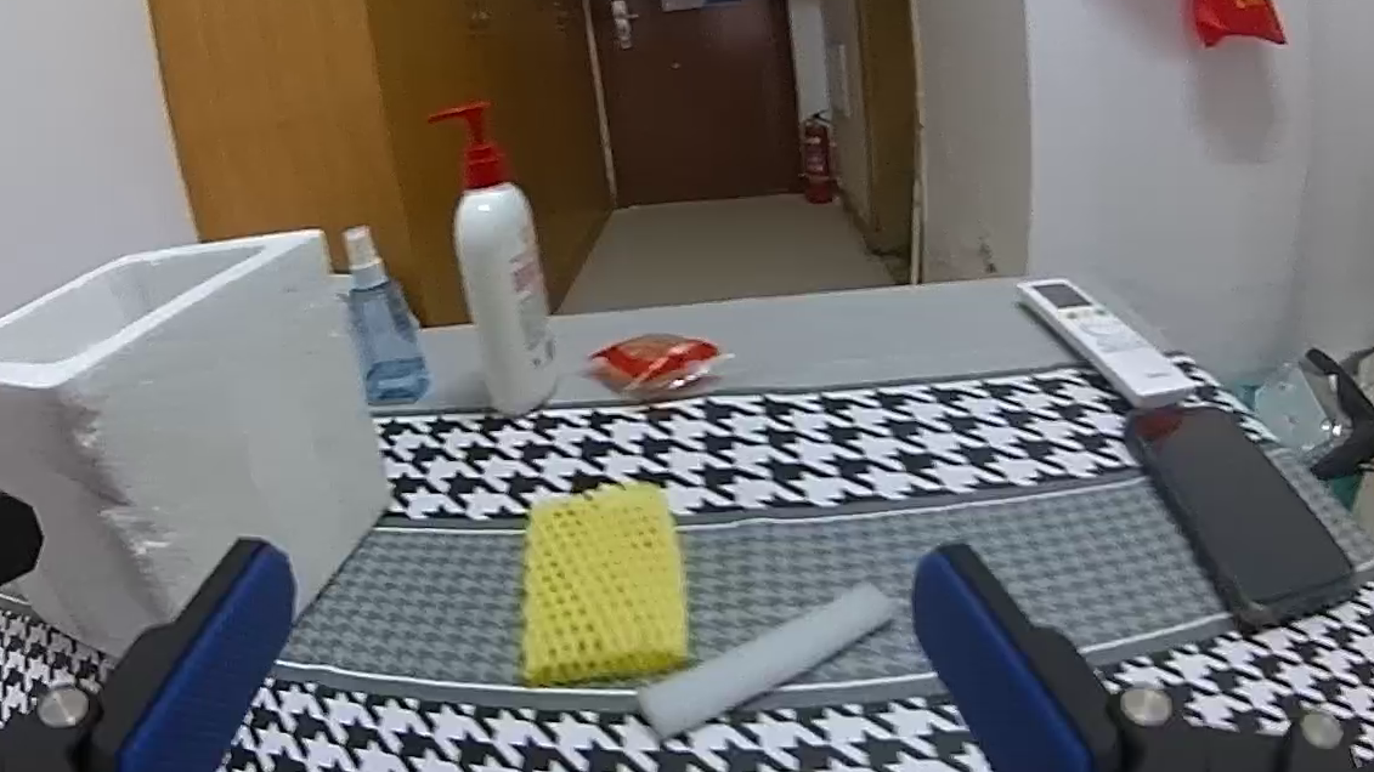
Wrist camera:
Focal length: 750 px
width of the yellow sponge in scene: 68 millimetres
